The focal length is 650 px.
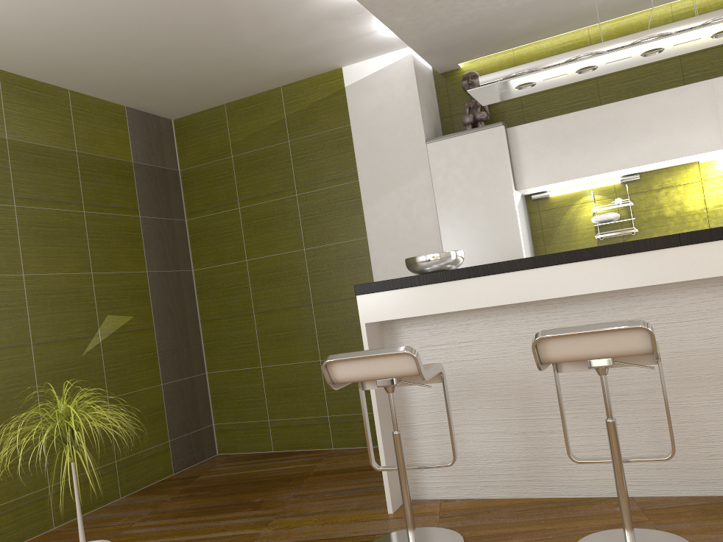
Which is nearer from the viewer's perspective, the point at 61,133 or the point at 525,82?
the point at 525,82

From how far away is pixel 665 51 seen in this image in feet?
9.92

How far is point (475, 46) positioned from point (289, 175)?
1.63 metres

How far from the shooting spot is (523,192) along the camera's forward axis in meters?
4.52

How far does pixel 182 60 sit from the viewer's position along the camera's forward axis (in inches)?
165

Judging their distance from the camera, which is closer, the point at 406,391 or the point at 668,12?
the point at 406,391

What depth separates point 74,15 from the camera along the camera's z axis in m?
3.43

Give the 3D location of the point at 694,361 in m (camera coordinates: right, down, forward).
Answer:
(1.45, 0.39, 2.83)

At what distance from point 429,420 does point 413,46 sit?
2.45m

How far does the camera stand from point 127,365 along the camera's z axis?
4510mm

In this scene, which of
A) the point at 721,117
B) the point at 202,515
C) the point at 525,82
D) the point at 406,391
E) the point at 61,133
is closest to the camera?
the point at 525,82

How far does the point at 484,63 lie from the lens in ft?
15.7

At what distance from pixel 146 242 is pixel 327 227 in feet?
4.45

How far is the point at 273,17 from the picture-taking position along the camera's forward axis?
3.79 m

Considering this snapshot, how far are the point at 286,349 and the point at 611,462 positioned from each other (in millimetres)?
2883

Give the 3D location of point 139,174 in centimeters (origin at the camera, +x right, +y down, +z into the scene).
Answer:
(-167, -72, 492)

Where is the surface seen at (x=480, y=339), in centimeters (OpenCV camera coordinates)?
(59, 34, 321)

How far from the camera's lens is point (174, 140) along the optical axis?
17.6 feet

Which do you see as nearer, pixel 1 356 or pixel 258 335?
pixel 1 356

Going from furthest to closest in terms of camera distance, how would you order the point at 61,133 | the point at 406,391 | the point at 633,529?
1. the point at 61,133
2. the point at 406,391
3. the point at 633,529

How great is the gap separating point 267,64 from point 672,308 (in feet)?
9.94

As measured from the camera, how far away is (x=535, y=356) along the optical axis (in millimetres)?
2301

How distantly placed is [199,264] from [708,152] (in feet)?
12.2
